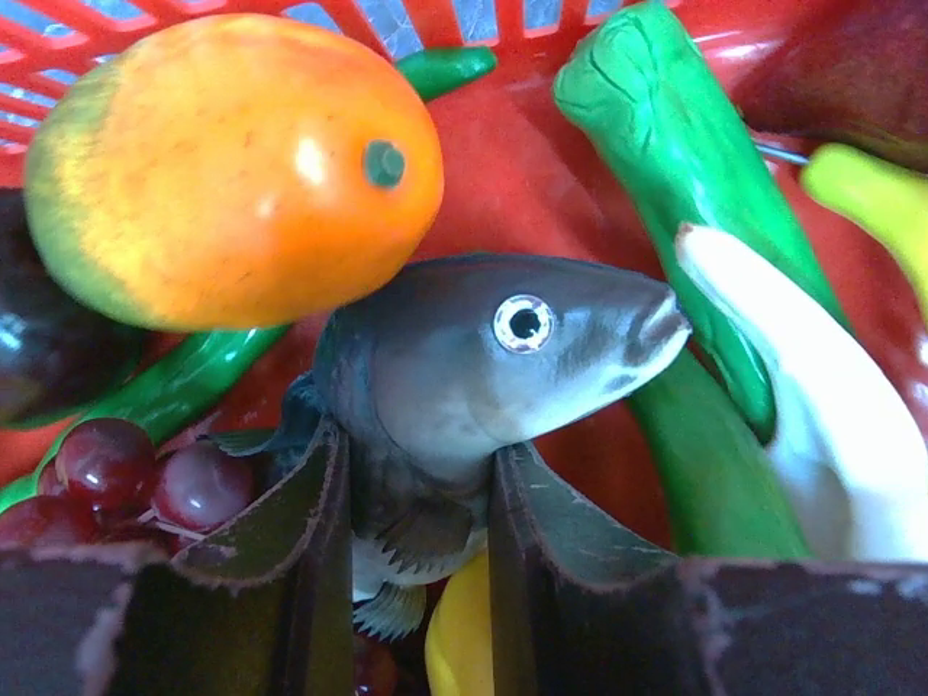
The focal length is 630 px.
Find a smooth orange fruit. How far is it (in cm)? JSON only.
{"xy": [235, 160], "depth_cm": 9.4}
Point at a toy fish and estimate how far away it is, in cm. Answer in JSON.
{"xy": [500, 341], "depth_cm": 10.8}
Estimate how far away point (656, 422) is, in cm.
13.7
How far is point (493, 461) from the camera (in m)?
0.115
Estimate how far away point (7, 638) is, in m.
0.031
